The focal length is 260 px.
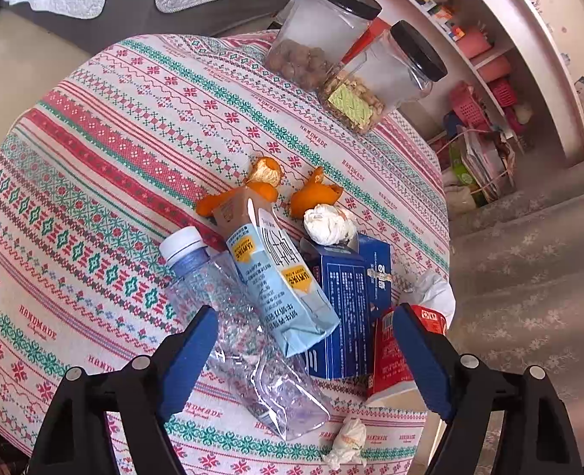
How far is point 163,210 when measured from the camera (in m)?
0.20

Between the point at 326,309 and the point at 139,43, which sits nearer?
the point at 326,309

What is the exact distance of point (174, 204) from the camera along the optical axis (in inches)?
8.04

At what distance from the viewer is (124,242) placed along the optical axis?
0.17 m

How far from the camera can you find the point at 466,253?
76.2cm

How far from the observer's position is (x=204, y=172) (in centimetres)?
22.8

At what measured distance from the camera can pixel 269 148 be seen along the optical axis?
0.903ft

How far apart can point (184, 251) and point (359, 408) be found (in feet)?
0.79

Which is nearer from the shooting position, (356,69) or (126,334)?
(126,334)

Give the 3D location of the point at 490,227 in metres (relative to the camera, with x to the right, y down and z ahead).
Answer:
(0.661, -0.035, 0.698)

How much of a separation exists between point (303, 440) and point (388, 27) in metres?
1.16

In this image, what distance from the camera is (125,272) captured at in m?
0.17

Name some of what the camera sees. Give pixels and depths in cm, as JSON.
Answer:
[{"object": "small twisted wrapper", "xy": [347, 441], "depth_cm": 19.6}, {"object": "crumpled tissue", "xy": [330, 225], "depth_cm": 23.1}, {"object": "patterned tablecloth", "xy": [97, 171], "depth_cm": 17.3}, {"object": "light blue milk carton", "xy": [281, 282], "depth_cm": 16.8}, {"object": "dark blue box", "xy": [349, 299], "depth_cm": 22.2}, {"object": "red snack bag", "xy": [390, 364], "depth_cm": 19.5}]

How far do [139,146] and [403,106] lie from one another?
1250 mm

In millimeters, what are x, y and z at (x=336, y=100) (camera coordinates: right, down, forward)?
(61, -193, 331)

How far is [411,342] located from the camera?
87mm

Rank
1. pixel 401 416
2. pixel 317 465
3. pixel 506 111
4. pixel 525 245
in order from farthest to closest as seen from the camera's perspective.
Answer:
1. pixel 506 111
2. pixel 525 245
3. pixel 401 416
4. pixel 317 465

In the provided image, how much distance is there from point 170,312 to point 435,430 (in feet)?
1.41
